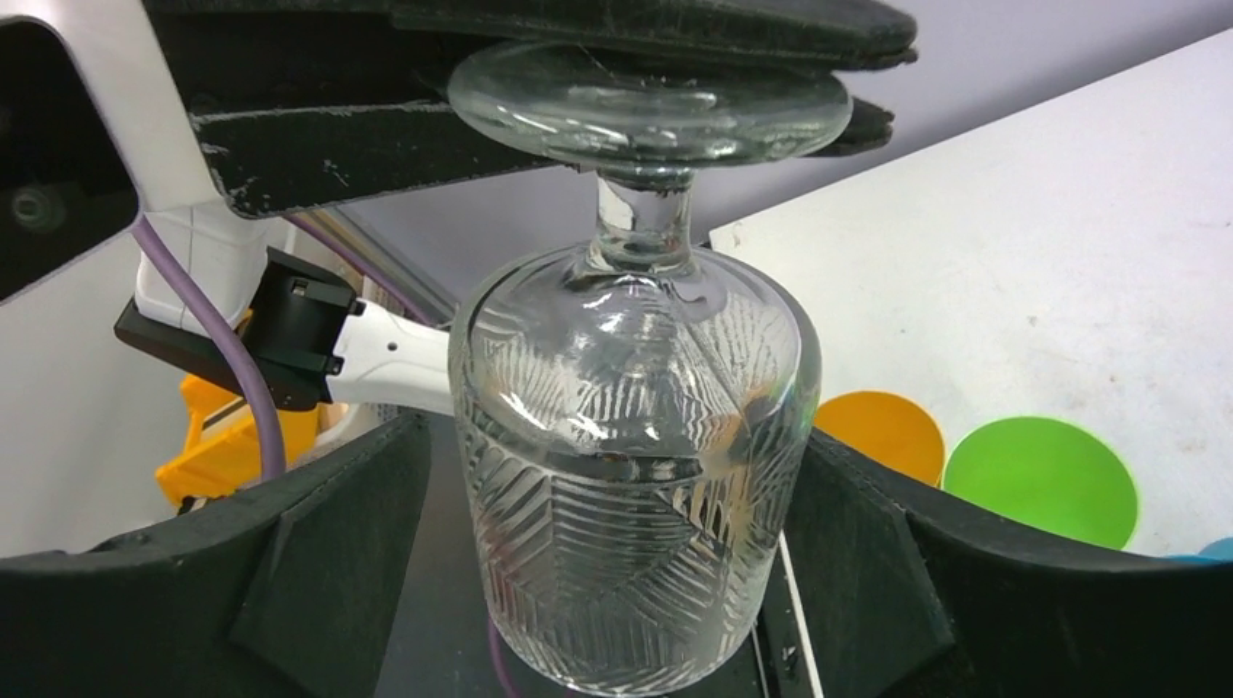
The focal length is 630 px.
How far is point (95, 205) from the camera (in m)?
0.127
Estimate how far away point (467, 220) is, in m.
0.699
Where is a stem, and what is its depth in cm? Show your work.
Position in the image: (640, 243)
Edges: (597, 220), (689, 226)
Apparent span = sqrt((689 - 597)^2 + (226 - 220)^2) = 92 px
True span: about 1.4 cm
Depth = focal length * true span / apparent span = 630 * 1.4 / 92 = 9.6 cm
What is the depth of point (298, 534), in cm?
8.7
